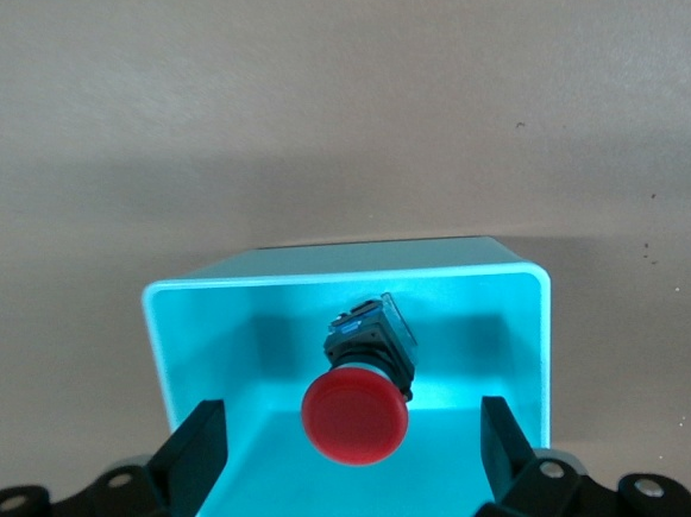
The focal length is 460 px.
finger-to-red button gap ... 0.7 cm
